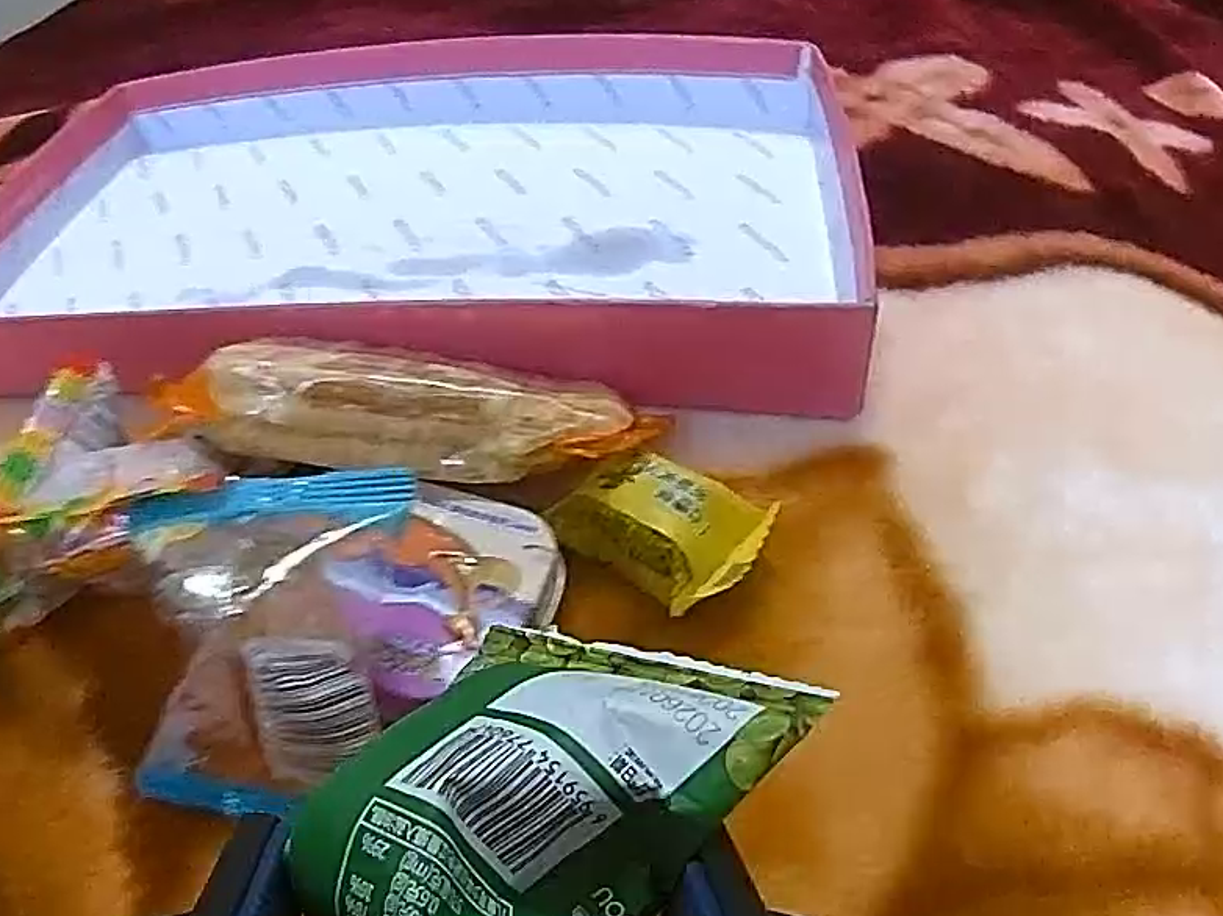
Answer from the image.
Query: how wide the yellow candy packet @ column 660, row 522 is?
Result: Approximately 2.4 centimetres.
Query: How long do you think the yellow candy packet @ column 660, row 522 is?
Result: Approximately 3.5 centimetres.
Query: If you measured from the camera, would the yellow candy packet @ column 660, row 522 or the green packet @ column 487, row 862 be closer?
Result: The green packet is nearer.
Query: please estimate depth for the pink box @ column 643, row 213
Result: It's about 27.4 centimetres away.
